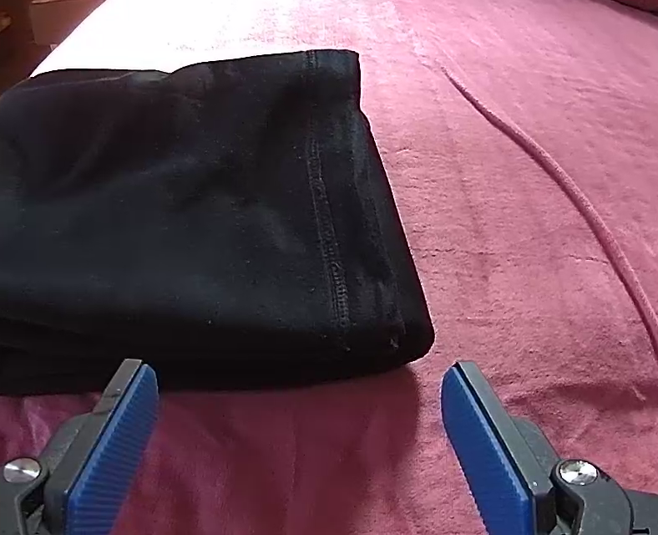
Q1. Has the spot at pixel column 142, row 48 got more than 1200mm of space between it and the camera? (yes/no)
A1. No.

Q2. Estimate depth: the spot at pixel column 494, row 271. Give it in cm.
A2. Roughly 31.1cm from the viewpoint.

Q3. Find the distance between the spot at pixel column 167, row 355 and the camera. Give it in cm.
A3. Depth: 20.8cm.

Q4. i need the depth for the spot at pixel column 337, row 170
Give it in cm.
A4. Looks like 25.1cm.

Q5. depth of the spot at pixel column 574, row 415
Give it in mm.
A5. Roughly 240mm from the viewpoint.

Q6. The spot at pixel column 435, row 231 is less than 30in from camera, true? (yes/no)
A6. Yes.

